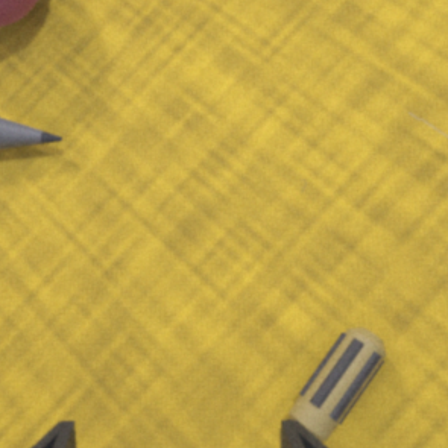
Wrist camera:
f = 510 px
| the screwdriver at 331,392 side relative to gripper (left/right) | Right |
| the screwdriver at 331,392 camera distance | 16cm |
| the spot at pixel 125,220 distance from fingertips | 12cm |
